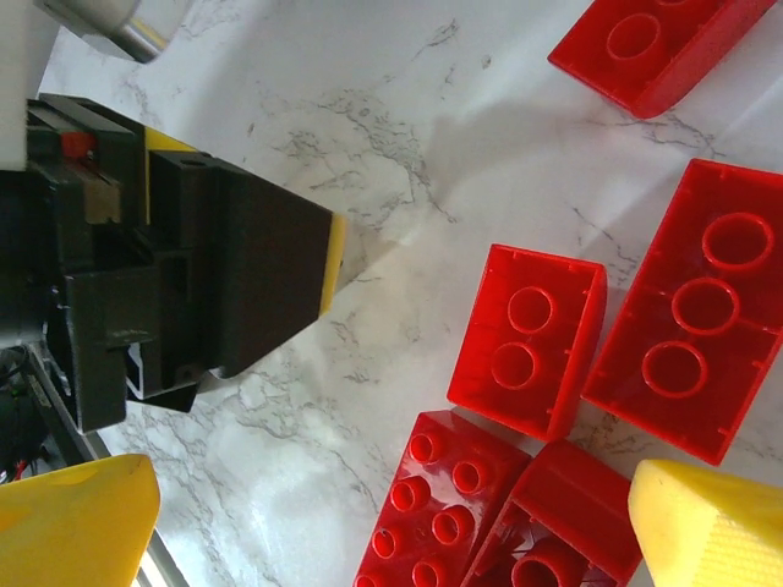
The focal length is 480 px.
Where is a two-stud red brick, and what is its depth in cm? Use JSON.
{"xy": [526, 343], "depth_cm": 13.2}
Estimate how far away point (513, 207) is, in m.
0.163
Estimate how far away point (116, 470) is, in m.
0.082
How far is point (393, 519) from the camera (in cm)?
14.7
